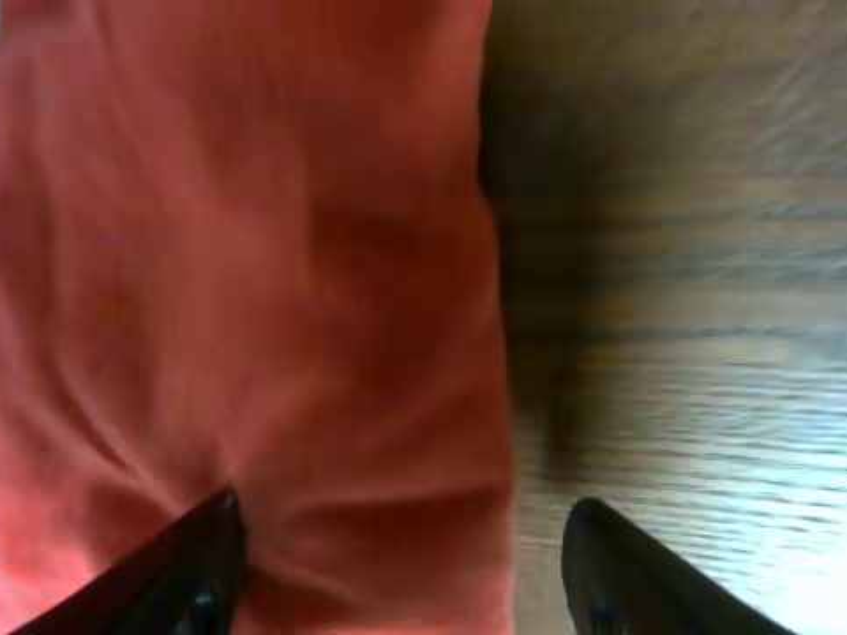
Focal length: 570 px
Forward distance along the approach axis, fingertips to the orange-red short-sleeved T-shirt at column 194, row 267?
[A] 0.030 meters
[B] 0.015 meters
A
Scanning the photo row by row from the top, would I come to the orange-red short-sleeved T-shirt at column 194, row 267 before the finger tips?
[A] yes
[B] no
A
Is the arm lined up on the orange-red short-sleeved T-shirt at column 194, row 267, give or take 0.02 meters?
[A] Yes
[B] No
B
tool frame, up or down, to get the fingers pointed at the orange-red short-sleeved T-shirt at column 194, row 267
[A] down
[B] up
B
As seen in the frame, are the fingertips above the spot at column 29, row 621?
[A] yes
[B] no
A
